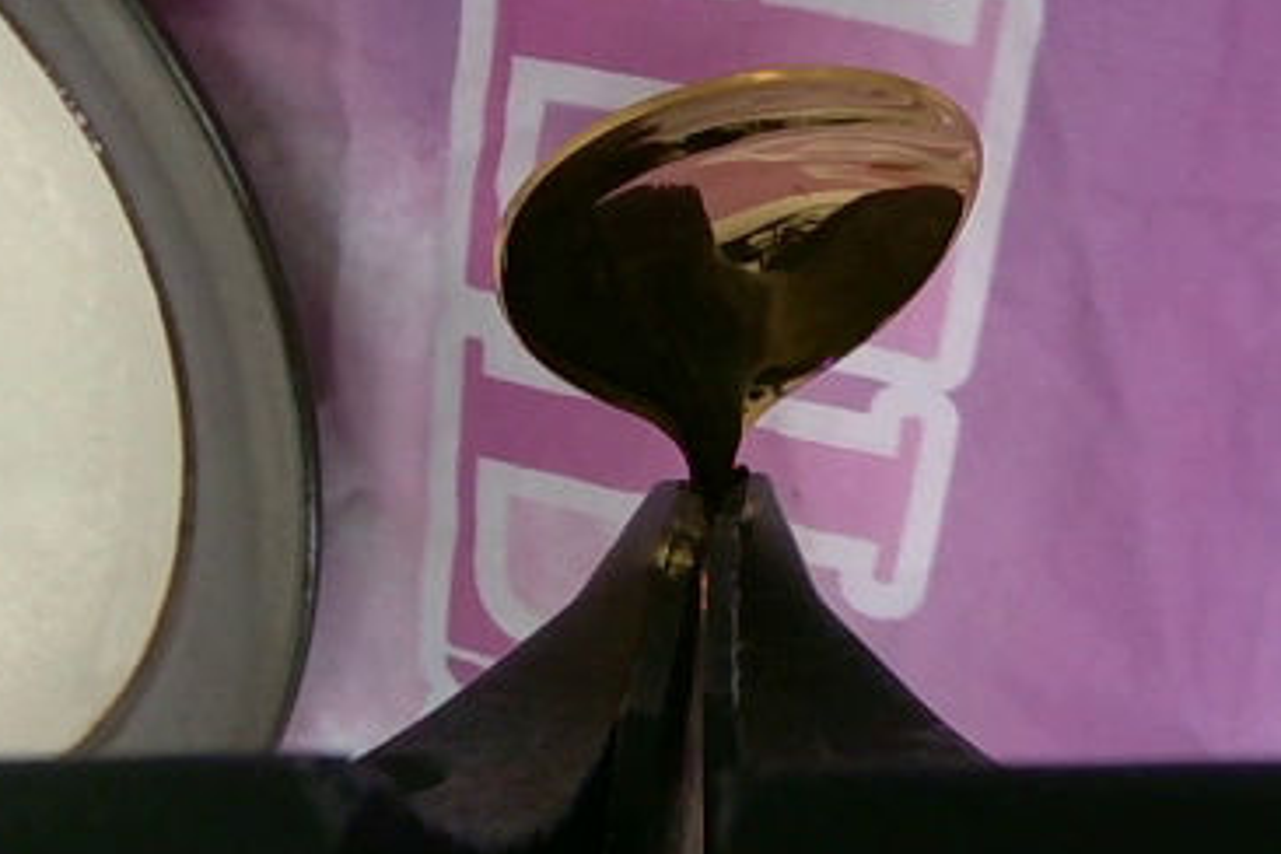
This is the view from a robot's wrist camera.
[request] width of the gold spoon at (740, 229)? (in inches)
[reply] Roughly 1.5 in.
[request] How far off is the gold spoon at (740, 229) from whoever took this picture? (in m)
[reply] It's about 0.126 m away.
